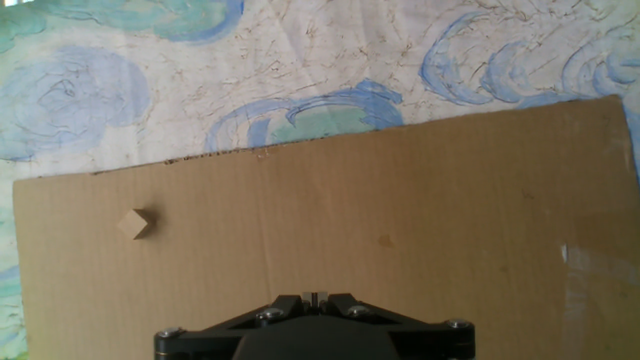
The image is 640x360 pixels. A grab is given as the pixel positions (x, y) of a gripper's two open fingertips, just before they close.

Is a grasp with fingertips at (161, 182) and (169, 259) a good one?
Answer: No

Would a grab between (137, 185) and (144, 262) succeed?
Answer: Yes

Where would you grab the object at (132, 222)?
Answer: [[123, 240], [158, 206]]

